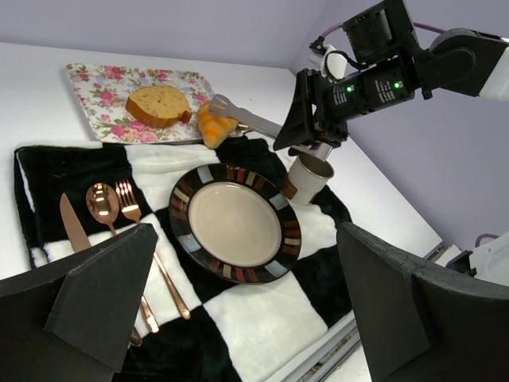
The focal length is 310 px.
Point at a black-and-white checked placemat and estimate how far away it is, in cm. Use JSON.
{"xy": [244, 330], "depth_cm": 39.4}
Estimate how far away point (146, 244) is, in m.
0.135
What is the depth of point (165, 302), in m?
0.377
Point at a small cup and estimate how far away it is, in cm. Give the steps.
Location: (310, 173)
Opposite edges: (292, 166), (319, 190)
Span in pixels = √((319 − 292)² + (190 − 166)²) = 36 px
Actual span ≈ 6.7 cm
Depth = focal length × actual span / span in pixels = 310 × 6.7 / 36 = 57.7 cm
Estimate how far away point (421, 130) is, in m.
0.784
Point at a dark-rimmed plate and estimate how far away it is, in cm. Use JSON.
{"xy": [232, 175], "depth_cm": 54.4}
